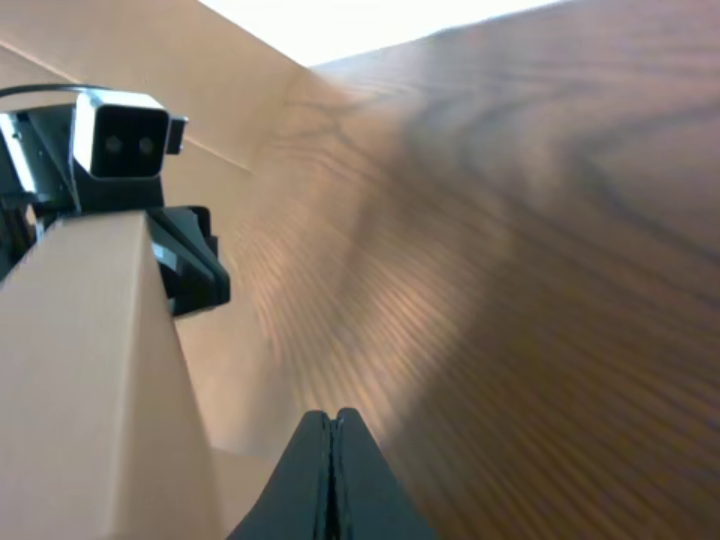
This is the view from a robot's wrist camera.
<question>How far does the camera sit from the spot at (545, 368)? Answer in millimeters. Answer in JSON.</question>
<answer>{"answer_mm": 230}</answer>
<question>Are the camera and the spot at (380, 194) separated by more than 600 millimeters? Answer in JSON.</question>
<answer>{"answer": false}</answer>
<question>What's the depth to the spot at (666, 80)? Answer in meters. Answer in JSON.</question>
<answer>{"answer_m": 0.235}</answer>
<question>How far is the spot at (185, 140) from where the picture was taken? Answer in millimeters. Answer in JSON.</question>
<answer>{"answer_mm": 849}</answer>
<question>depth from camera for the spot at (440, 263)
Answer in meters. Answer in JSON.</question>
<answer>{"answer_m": 0.326}</answer>
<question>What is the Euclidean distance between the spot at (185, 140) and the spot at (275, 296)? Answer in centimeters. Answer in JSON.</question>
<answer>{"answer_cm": 44.9}</answer>
